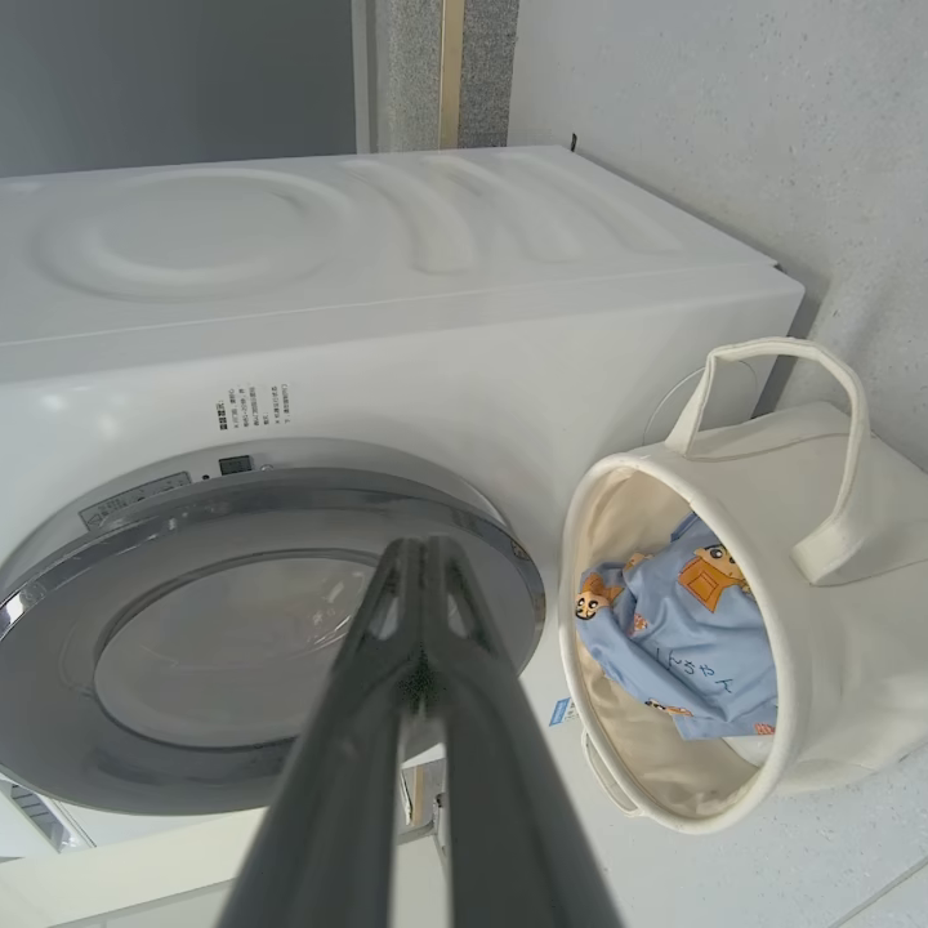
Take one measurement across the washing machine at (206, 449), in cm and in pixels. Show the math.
True span: about 68.6 cm
Opposite edges: (185, 166), (234, 812)
Span in pixels = sqrt((234 - 185)^2 + (812 - 166)^2) = 648 px
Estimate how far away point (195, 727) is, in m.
0.674
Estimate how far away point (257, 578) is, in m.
0.574
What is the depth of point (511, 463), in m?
0.548
